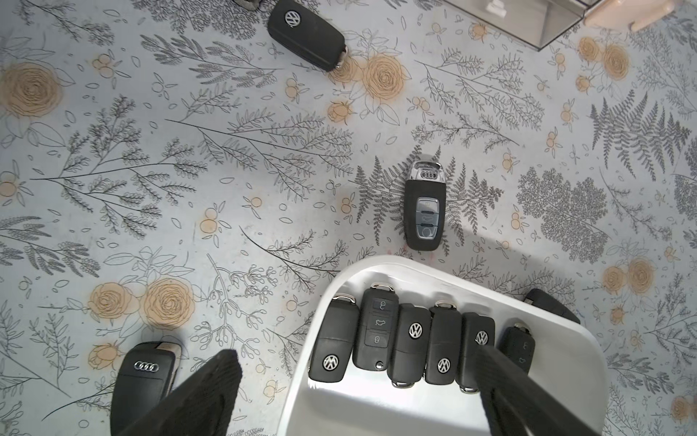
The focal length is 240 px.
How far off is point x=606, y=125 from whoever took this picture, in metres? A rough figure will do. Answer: Roughly 0.29 metres from the viewpoint.
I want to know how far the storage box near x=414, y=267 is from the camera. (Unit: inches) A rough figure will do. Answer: Looks like 7 inches.
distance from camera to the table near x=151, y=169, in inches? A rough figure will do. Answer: About 8 inches from the camera.
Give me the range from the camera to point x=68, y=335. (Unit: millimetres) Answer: It's roughly 185 millimetres from the lens.
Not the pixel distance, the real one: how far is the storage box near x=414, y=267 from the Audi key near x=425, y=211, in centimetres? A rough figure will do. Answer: Somewhere around 7 centimetres.
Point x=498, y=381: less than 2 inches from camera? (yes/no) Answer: no
